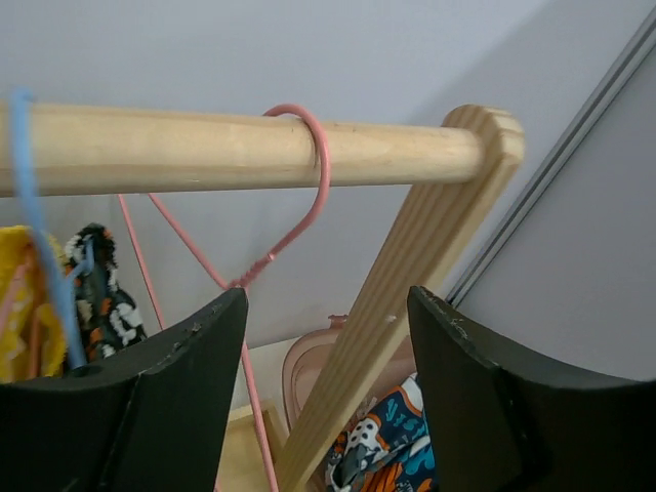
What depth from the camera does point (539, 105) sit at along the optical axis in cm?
61.4

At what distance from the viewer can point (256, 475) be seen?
1.871ft

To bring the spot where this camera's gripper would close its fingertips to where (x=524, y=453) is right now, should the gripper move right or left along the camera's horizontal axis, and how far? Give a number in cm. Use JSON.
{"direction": "right", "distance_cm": 3.3}

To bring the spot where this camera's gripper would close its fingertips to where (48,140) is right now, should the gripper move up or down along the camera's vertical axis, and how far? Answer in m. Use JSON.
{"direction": "up", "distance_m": 0.048}

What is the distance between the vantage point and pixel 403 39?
427 mm

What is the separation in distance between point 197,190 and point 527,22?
0.522 meters

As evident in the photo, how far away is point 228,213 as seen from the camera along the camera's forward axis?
19.34 inches

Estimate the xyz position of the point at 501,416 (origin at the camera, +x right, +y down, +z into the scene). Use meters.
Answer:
(0.031, 0.030, 0.070)

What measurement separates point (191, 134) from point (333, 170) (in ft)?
0.185

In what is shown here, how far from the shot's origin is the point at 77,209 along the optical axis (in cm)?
40.0

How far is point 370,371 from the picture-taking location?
0.320 metres

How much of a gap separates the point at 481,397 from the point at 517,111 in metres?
0.626

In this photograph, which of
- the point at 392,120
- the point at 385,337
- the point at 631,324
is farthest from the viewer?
the point at 631,324

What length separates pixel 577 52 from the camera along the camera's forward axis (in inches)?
22.24

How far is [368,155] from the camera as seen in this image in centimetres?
16.5

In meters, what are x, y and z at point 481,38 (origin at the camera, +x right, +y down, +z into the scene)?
(0.184, -0.253, 0.473)

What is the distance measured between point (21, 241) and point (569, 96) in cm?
73.8

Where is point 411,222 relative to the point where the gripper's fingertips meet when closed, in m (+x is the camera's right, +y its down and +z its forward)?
(0.055, -0.034, 0.105)

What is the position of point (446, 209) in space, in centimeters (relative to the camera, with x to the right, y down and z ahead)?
(6.7, -2.2, 22.6)

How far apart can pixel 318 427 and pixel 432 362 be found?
341 millimetres

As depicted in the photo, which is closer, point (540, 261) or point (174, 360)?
point (174, 360)

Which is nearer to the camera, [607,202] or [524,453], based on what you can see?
[524,453]

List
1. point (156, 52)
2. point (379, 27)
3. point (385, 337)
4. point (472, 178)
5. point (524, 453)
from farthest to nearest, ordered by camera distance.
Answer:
point (379, 27)
point (156, 52)
point (385, 337)
point (472, 178)
point (524, 453)

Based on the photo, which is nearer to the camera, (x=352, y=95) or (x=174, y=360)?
(x=174, y=360)

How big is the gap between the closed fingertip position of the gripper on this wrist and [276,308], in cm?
55.0

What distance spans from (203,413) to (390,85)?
443mm

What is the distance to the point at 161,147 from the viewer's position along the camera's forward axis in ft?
0.409
